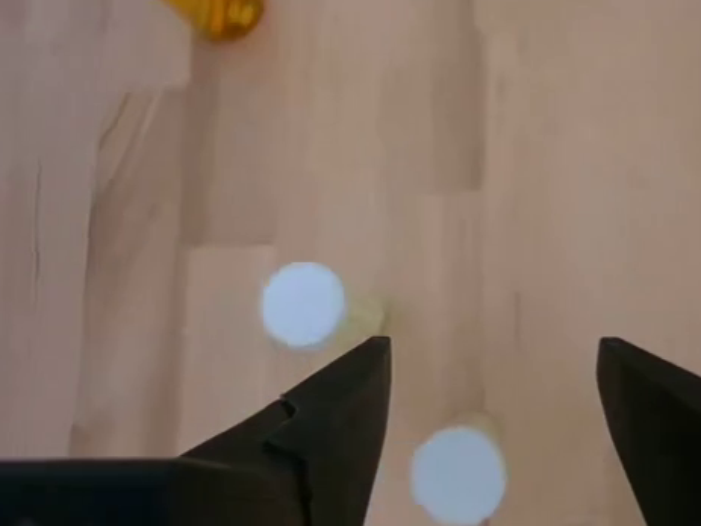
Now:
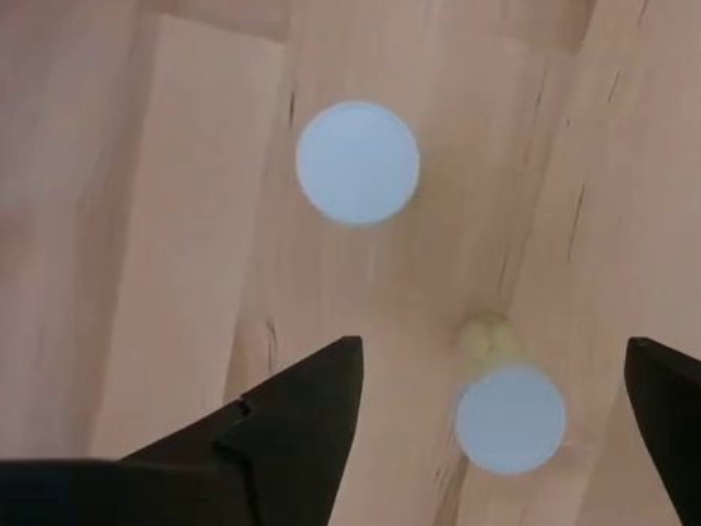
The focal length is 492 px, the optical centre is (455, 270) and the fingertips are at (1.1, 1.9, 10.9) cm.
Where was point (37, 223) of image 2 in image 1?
[116, 415]
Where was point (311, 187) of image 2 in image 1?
[273, 327]
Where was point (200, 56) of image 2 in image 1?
[217, 270]
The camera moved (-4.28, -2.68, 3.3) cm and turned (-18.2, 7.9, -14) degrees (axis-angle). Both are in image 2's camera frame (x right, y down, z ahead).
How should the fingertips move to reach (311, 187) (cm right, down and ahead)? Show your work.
Match in image 1: (273, 327)
Lens distortion: small
With the camera's turn undone = (273, 327) rotated by (18.2, -7.9, 14) degrees = (195, 109)
Shift in x = 195 - 311 = -116 px
Pixels from centre = 195 - 455 = -260 px
Depth = (focal length * move right - pixels from centre * move ahead) / shift = (492 * (-4.28) - (-260) * 3.3) / (-116) = (-2105.76 - (-858)) / (-116) = -1247.76 / (-116) = 10.8 cm
Right of the camera = (x - centre x) * depth / focal length = (311 - 455) * 10.8 / 492 = -3.2 cm
Down from the camera = (y - centre y) * depth / focal length = (187 - 270) * 10.8 / 492 = -1.8 cm
From the fingertips = (right, down, depth) - fingertips = (-3.2, -1.8, 10.8) - (1.1, 1.9, 10.9) = (-4.3, -3.7, -0.1) cm
Between the fingers? no
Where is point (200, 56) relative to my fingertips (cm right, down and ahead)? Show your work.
Match in image 1: (217, 270)
Lens distortion: small
With the camera's turn undone = (217, 270) rotated by (18.2, -7.9, 14) degrees = (133, 24)
Shift in x = 133 - 200 = -67 px
Pixels from centre = 133 - 455 = -322 px
Depth = (focal length * move right - pixels from centre * move ahead) / shift = (492 * (-4.28) - (-322) * 3.3) / (-67) = (-2105.76 - (-1062.6)) / (-67) = -1043.16 / (-67) = 15.6 cm
Right of the camera = (x - centre x) * depth / focal length = (200 - 455) * 15.6 / 492 = -8.1 cm
Down from the camera = (y - centre y) * depth / focal length = (56 - 270) * 15.6 / 492 = -6.8 cm
From the fingertips = (right, down, depth) - fingertips = (-8.1, -6.8, 15.6) - (1.1, 1.9, 10.9) = (-9.2, -8.7, 4.7) cm
Between the fingers? no
